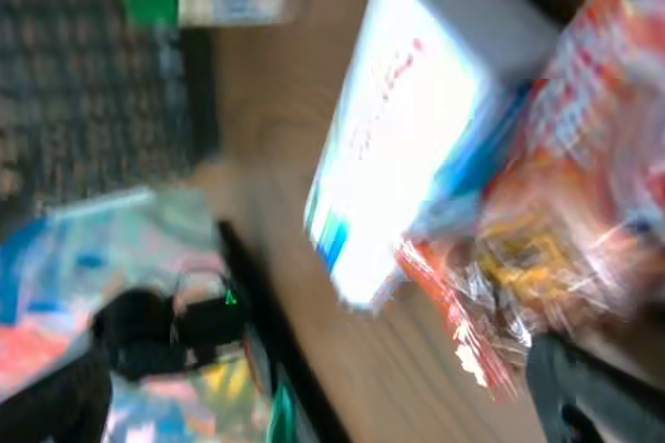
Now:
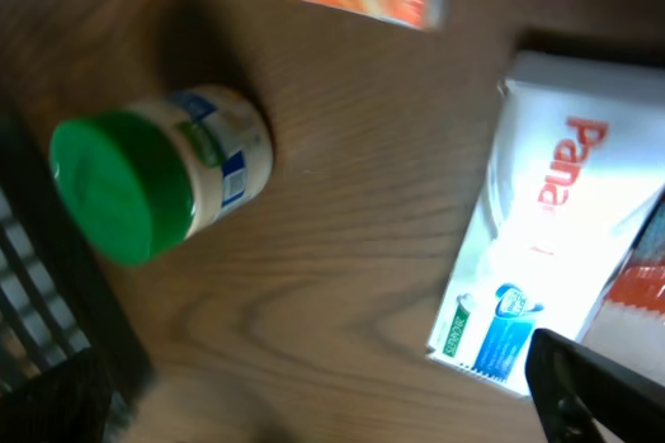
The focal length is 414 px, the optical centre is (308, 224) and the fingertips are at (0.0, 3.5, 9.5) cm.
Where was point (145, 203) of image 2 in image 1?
out of view
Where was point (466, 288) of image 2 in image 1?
[321, 174]
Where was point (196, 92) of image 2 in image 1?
out of view
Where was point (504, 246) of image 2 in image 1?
[339, 149]
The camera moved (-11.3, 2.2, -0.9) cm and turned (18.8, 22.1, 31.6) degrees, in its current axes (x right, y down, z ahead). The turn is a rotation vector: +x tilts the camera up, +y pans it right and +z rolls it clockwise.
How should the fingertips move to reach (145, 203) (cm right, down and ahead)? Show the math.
In image 1: out of view, so can't triangulate
Estimated depth: about 15.8 cm
Right of the camera = (x - centre x) * depth / focal length = (145 - 308) * 15.8 / 414 = -6.2 cm
Down from the camera = (y - centre y) * depth / focal length = (203 - 224) * 15.8 / 414 = -0.8 cm
Offset = (right, down, depth) - fingertips = (-6.2, -0.8, 15.8) - (0.0, 3.5, 9.5) = (-6.2, -4.3, 6.3) cm
Would closing now pinch that exact spot? no
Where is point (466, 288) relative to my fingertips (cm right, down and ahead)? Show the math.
In image 1: (321, 174)
Lens distortion: small
Corrected for the turn = (321, 174) rotated by (-18.8, -22.1, -31.6) degrees = (169, 355)
Disparity in x = 169 - 466 = -297 px
Pixels from centre = 169 - 308 = -139 px
Depth = (focal length * move right - pixels from centre * move ahead) / disparity = (414 * (-11.3) - (-139) * (-0.9)) / (-297) = (-4678.2 - 125.1) / (-297) = -4803.3 / (-297) = 16.2 cm
Right of the camera = (x - centre x) * depth / focal length = (466 - 308) * 16.2 / 414 = 6.2 cm
Down from the camera = (y - centre y) * depth / focal length = (288 - 224) * 16.2 / 414 = 2.5 cm
Offset = (right, down, depth) - fingertips = (6.2, 2.5, 16.2) - (0.0, 3.5, 9.5) = (6.2, -1.0, 6.7) cm
Would closing now pinch that exact spot? no
